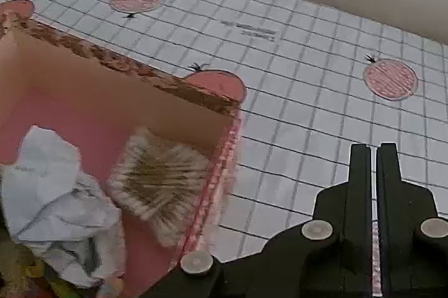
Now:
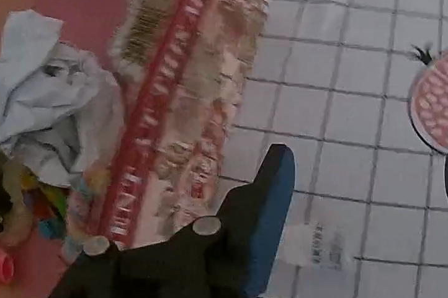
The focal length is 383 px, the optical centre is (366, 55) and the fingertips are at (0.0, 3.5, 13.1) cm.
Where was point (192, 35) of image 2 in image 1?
[209, 202]
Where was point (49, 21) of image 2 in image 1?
[68, 146]
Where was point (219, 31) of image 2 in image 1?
[219, 197]
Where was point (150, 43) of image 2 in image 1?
[149, 186]
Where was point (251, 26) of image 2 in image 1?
[228, 189]
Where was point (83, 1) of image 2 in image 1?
[74, 122]
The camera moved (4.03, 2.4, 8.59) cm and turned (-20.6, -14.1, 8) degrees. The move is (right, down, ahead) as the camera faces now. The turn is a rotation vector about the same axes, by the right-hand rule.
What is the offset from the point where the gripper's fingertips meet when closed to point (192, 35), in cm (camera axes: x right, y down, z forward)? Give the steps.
In image 1: (209, 202)
Lens distortion: large, but it has little effect on this depth
Without the rotation = (209, 202) rotated by (20.6, 14.1, -8) degrees = (328, 65)
Shift in x = 328 - 192 = 136 px
Pixels from centre = 328 - 366 = -38 px
Depth = (focal length · move right - pixels from centre · move ahead) / shift = (383 · 4.03 - (-38) · 8.59) / 136 = (1543.49 - (-326.42)) / 136 = 1869.91 / 136 = 13.7 cm
Right of the camera ≈ -6.8 cm
Down from the camera ≈ -0.8 cm
Offset = (right, down, depth) - fingertips = (-6.8, -0.8, 13.7) - (0.0, 3.5, 13.1) = (-6.8, -4.3, 0.6) cm
If I closed now, would that point be between the fingertips? no
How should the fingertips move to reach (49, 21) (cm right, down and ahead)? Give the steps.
In image 1: (68, 146)
Lens distortion: too large to triangulate
Depth by eye ≈ 15.4 cm
Right of the camera ≈ -17.3 cm
Down from the camera ≈ -1.9 cm
Offset = (right, down, depth) - fingertips = (-17.3, -1.9, 15.4) - (0.0, 3.5, 13.1) = (-17.3, -5.4, 2.3) cm
If I closed now, would that point be between the fingertips? no
